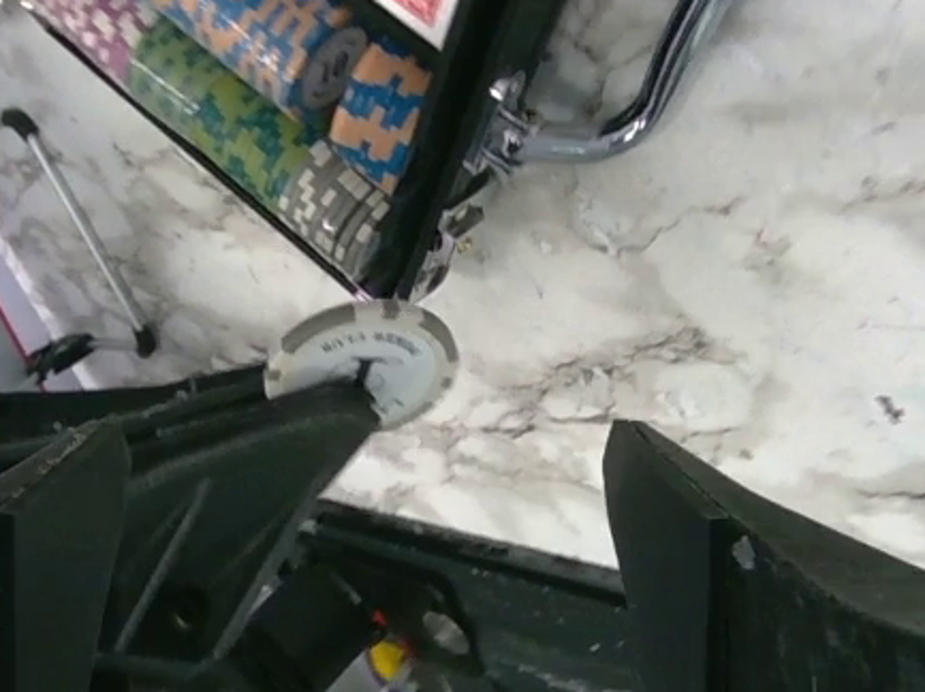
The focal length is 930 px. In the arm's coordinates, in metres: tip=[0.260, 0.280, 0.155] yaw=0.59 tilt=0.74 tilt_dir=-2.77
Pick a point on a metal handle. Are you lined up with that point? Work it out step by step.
Metal handle: at (539, 142)
Where the gripper would land, going straight down: (765, 108)
Offset right in the image ≈ -0.047 m
Offset up in the image ≈ -0.015 m
Image right, in the arm's axes = (cos(yaw), sin(yaw)) = (cos(0.59), sin(0.59)) = (0.831, 0.556)
Image up, in the arm's axes = (-sin(yaw), cos(yaw)) = (-0.556, 0.831)
Move = offset right × image right + offset up × image up = -0.047 × (0.831, 0.556) + (-0.015) × (-0.556, 0.831) = (-0.031, -0.039) m
Goal = tip + move = (0.260, 0.280) + (-0.031, -0.039) = (0.229, 0.241) m
Length of the move = √((-0.031)² + (-0.039)²) = 0.050 m
Lined up (within 0.02 m)? 0.050 ≥ 0.02, so no
